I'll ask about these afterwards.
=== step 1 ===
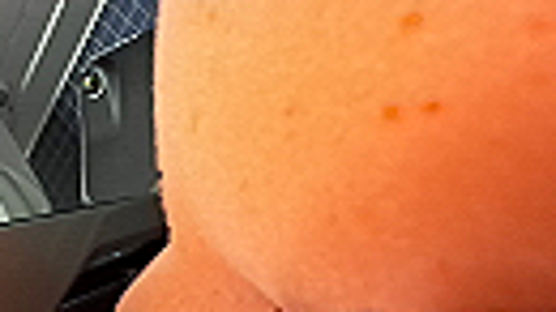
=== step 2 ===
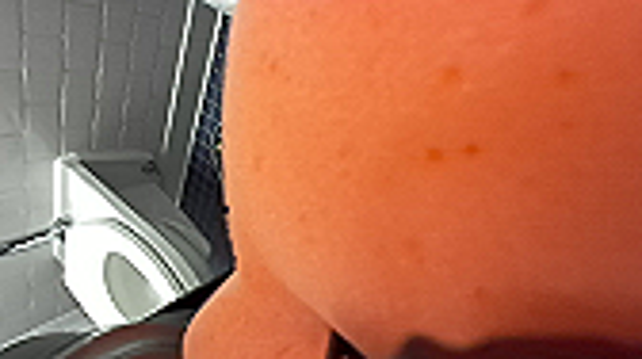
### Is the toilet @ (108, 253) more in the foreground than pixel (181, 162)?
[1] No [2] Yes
[2] Yes

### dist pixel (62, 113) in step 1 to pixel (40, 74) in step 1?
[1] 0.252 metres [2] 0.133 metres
[2] 0.133 metres

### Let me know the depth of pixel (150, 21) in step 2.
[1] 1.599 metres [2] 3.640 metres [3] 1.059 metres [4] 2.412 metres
[3] 1.059 metres

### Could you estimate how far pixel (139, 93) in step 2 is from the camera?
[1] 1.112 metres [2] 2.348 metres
[1] 1.112 metres

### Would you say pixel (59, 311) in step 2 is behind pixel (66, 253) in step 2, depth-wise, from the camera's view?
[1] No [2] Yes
[2] Yes

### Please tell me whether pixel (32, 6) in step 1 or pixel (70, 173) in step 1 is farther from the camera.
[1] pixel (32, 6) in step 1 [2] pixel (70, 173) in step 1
[2] pixel (70, 173) in step 1

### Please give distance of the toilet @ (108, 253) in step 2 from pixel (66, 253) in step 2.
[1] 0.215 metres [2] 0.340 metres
[1] 0.215 metres

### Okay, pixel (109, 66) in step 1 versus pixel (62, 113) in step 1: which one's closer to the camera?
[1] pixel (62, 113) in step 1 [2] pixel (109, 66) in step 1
[2] pixel (109, 66) in step 1

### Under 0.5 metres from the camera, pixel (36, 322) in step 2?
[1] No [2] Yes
[1] No

